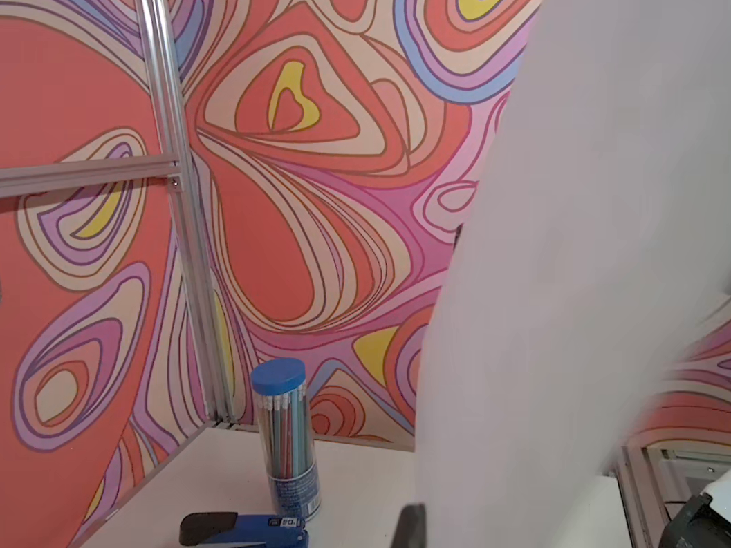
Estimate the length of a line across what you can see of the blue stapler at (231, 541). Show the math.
Physical span: about 15.3 cm
Endpoints: (180, 544), (307, 539)
Span in pixels = sqrt((307 - 180)^2 + (544 - 539)^2) = 127 px
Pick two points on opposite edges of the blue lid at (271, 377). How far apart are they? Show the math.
Physical span: about 6.8 cm
Endpoints: (251, 381), (305, 371)
Span in pixels = sqrt((305 - 251)^2 + (381 - 371)^2) = 55 px
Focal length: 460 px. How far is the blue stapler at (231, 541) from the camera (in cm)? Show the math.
Depth = focal length * physical span / span in pixels = 460 * 15.3 / 127 = 55.4 cm
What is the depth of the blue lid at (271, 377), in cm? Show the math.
Depth = focal length * physical span / span in pixels = 460 * 6.8 / 55 = 56.9 cm
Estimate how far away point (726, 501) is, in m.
0.413
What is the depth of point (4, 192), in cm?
52.9
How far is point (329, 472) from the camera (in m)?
0.727
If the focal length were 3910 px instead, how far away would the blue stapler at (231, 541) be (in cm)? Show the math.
Depth = focal length * physical span / span in pixels = 3910 * 15.3 / 127 = 471.0 cm
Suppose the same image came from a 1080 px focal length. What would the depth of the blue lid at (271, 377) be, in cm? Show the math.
Depth = focal length * physical span / span in pixels = 1080 * 6.8 / 55 = 133.5 cm
